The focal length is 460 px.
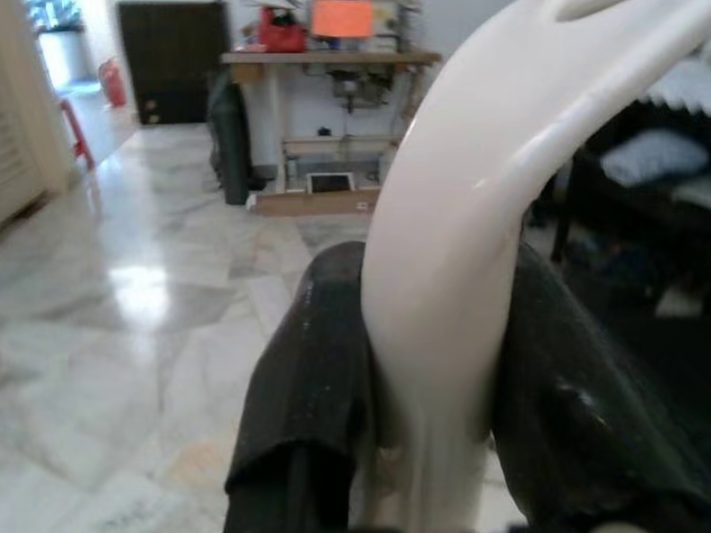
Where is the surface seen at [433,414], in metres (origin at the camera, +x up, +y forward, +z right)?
(-0.021, 0.066, 0.011)

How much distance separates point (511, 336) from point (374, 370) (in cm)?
2.0

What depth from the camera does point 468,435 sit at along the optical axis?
7.1 centimetres

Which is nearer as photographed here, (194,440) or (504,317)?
(504,317)

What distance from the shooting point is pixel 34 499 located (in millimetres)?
913

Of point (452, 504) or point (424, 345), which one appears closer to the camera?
point (424, 345)

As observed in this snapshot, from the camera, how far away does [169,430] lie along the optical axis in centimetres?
105.7

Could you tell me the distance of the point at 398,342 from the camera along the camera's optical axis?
0.060m

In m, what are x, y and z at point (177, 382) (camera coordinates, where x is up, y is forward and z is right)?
(-0.302, 1.190, -0.464)

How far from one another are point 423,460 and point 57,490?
1.135 metres

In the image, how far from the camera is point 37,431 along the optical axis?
1.051m

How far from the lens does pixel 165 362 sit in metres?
1.259

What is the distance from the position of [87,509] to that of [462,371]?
1095 millimetres

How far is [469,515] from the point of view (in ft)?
0.288

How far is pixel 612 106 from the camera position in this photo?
0.230 feet

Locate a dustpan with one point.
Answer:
[469, 222]

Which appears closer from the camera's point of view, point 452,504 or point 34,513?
point 452,504
